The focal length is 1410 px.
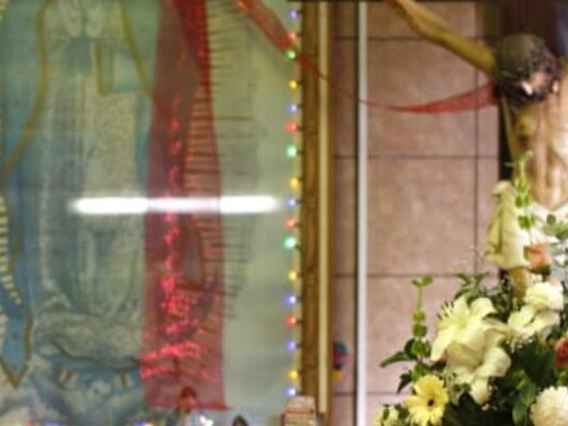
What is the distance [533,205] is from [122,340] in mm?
1264

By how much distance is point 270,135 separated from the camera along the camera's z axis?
4.16m

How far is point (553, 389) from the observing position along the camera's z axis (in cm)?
231

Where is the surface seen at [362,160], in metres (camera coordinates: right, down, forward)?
(0.23, -0.15, 4.21)

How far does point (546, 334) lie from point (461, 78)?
198cm

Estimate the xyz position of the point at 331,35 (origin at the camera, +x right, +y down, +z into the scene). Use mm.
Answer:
(136, -521, 4182)

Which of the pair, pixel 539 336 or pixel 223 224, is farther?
pixel 223 224

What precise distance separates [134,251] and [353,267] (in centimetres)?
66

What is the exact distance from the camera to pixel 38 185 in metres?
4.12

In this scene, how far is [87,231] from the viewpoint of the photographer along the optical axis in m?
4.13

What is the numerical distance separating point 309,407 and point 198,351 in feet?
5.77

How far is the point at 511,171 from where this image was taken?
3925 millimetres

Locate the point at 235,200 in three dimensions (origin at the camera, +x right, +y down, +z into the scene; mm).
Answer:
(-142, -36, 4154)

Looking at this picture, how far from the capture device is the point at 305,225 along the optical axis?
4145mm

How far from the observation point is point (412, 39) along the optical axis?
4265 mm

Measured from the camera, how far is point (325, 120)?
4.13 meters

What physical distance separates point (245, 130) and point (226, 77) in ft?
0.54

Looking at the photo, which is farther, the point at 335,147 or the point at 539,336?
the point at 335,147

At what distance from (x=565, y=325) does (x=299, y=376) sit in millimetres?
1813

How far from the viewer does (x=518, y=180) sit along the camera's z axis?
104 inches
